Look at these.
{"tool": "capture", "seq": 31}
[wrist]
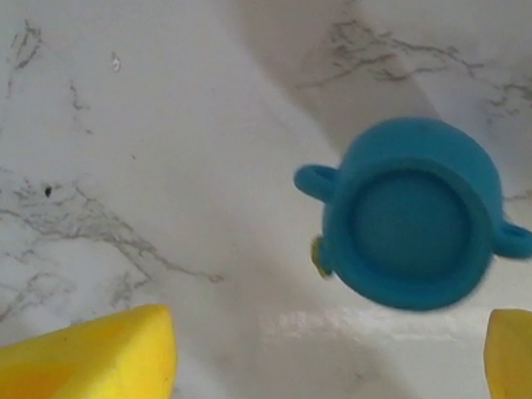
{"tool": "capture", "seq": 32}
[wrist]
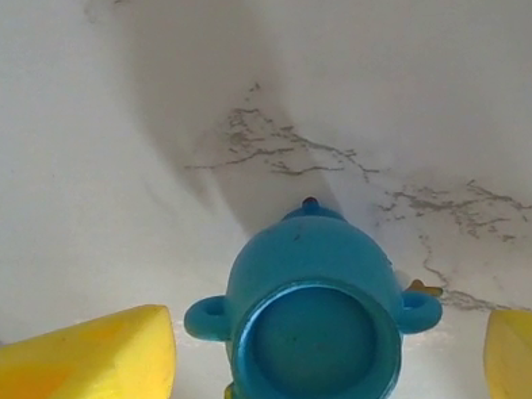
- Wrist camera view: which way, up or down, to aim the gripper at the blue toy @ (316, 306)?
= up
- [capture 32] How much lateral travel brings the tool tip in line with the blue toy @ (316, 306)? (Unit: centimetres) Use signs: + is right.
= -0.2
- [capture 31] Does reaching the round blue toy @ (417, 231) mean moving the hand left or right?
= right
